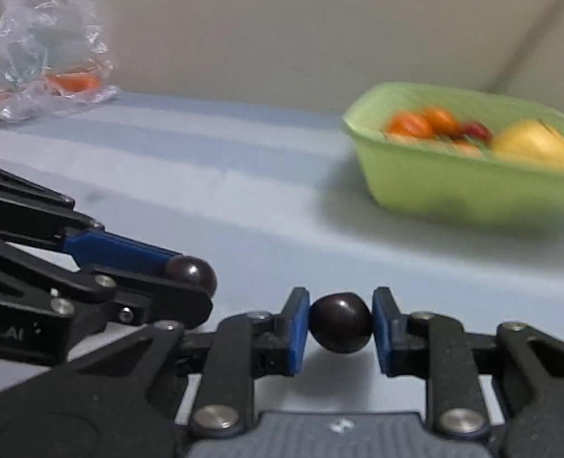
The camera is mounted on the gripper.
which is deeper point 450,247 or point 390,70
Point 390,70 is farther.
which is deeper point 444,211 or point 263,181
Point 263,181 is farther.
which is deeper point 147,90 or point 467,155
Point 147,90 is farther.
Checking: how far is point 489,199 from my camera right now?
Somewhere near 8.5 inches.
